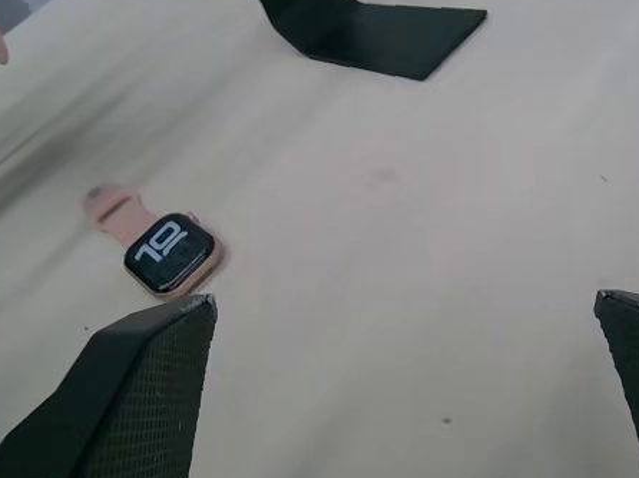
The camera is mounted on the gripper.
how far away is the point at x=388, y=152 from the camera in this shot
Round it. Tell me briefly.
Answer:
0.25 meters, roughly.
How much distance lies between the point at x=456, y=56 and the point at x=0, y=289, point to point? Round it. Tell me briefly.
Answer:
Around 0.27 meters.
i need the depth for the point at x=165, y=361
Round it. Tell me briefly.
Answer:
0.08 meters from the camera.
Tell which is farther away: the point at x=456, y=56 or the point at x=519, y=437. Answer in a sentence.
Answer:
The point at x=456, y=56 is further.
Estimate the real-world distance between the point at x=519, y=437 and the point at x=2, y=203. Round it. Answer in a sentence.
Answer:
My estimate is 0.36 meters.
